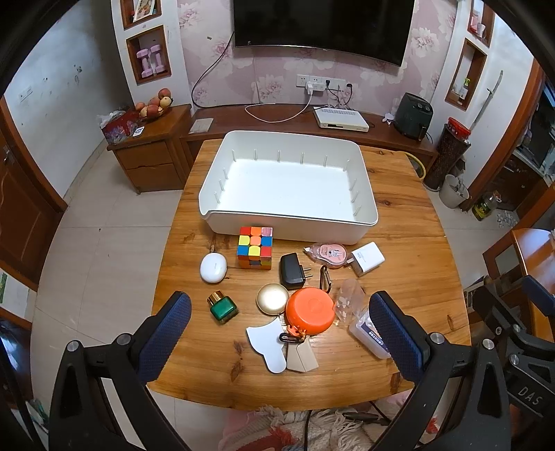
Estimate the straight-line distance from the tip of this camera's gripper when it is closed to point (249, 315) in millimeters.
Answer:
226

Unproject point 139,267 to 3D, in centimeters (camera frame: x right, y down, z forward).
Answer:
(-79.8, 20.7, 103.5)

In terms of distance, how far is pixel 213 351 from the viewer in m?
0.291

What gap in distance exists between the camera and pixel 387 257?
15.31 inches

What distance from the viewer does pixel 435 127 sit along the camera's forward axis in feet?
3.982

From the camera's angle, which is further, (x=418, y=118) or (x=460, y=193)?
(x=460, y=193)

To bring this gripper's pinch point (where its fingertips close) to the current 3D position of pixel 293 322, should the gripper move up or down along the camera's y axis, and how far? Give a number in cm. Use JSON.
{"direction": "down", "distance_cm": 9.6}

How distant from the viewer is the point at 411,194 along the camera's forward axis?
1.606ft

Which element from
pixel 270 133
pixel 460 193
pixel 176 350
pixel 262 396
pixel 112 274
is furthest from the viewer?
pixel 460 193

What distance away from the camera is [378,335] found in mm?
280

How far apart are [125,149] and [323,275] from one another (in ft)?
4.247

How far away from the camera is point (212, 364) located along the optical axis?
0.279 m

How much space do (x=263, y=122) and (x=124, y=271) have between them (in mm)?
1217

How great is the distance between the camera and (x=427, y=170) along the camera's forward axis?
127.7cm

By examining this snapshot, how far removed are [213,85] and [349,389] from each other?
5.359 feet

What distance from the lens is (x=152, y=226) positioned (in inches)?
46.56

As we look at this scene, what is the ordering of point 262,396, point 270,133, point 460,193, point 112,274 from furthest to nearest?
point 460,193 → point 112,274 → point 270,133 → point 262,396

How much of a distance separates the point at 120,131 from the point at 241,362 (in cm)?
128.9

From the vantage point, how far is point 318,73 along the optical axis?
1.099 m

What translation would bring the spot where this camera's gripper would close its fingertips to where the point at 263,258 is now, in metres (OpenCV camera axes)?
(-0.023, 0.007, 0.202)

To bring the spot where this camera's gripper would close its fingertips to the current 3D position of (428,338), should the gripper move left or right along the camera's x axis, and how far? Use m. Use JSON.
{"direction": "right", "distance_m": 0.061}

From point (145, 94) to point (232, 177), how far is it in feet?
4.103

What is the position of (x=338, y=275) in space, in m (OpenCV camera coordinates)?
(0.108, 0.079, 0.369)

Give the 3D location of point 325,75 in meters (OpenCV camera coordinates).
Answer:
(0.312, -1.033, 1.105)

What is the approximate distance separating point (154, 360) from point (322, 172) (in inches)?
20.13

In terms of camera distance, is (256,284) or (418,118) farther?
(418,118)
